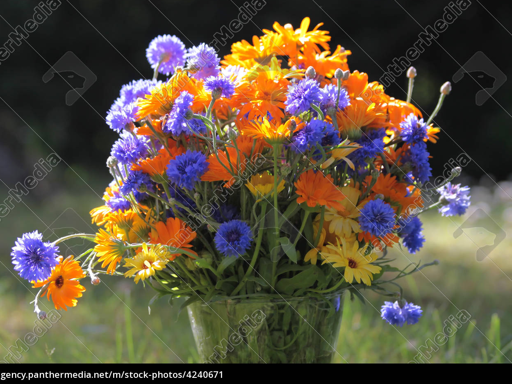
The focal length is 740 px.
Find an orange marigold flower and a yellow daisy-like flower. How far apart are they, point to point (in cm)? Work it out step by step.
Orange marigold flower: pixel (165, 96), depth ≈ 62.8 cm
Yellow daisy-like flower: pixel (352, 261), depth ≈ 62.5 cm
Gap in the image plane ≈ 21.0 cm
Depth gap = 62.8 - 62.5 = 0.3 cm
Total distance = sqrt(gap in the image plane^2 + depth gap^2) = sqrt(21.0^2 + 0.3^2) = 21.0 cm
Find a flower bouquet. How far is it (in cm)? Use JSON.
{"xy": [256, 193], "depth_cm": 60.9}
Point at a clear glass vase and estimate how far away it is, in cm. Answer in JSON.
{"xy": [266, 329], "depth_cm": 66.2}
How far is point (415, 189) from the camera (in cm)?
68.3
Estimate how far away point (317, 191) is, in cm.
60.6
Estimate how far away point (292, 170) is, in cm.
62.9
